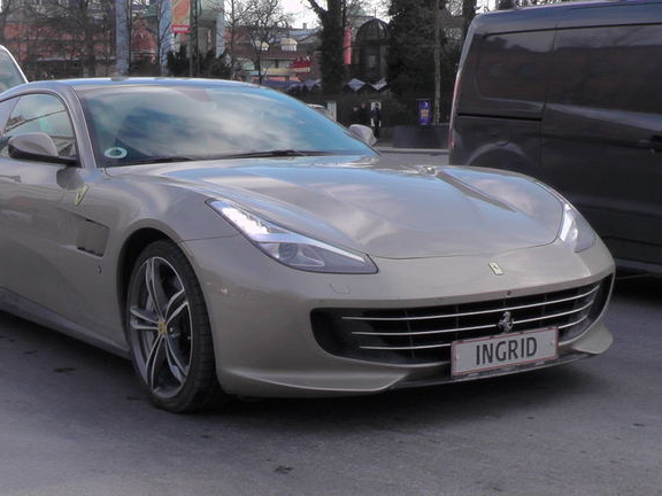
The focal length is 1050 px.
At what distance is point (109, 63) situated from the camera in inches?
1864

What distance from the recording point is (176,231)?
3.80m

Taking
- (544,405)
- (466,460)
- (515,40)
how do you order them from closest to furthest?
(466,460), (544,405), (515,40)

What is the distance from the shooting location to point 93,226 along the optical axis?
4.30 meters

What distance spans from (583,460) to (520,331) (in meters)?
0.61

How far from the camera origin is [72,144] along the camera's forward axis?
4.75m

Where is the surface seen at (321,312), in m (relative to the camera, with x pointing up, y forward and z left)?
(-0.22, 3.53, 0.03)

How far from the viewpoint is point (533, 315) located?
150 inches

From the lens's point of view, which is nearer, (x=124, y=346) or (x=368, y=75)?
(x=124, y=346)

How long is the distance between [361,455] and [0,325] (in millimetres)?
3090

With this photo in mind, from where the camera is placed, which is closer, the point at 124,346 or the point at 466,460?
the point at 466,460

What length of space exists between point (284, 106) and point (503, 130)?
205 cm

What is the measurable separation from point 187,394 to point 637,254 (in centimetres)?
331

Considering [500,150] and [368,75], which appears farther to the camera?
[368,75]

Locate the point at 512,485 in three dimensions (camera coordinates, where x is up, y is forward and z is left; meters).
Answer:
(-0.69, 3.08, -0.53)

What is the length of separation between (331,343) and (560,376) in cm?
123

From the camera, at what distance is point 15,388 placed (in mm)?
4430

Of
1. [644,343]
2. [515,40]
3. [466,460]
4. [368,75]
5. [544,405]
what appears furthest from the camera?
[368,75]

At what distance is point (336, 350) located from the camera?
3.60 m

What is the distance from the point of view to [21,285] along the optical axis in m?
5.00

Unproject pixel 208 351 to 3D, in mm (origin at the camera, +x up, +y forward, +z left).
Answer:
(-365, 3694, 429)

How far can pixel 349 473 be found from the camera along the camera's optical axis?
10.6ft

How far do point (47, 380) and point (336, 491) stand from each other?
6.34 ft
